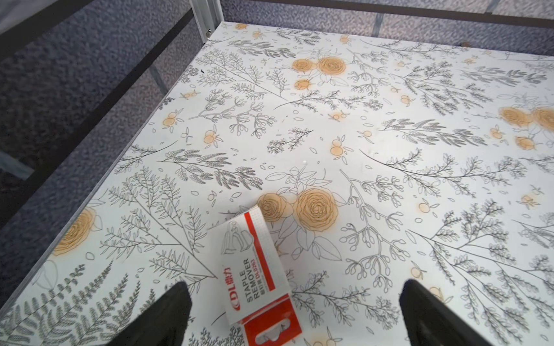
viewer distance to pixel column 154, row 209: 20.7 centimetres
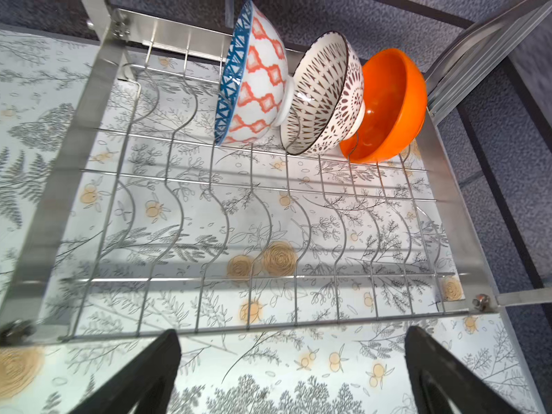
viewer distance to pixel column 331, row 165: 31.6 centimetres
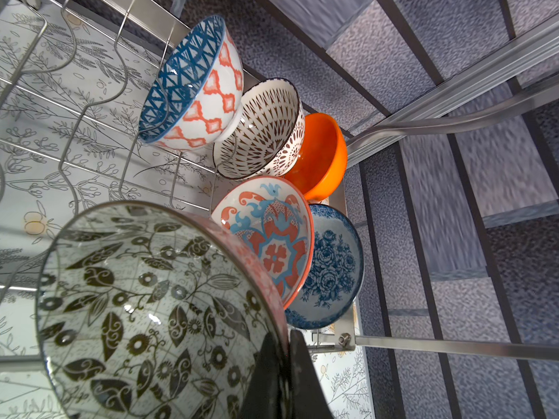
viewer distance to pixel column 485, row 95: 38.6 centimetres
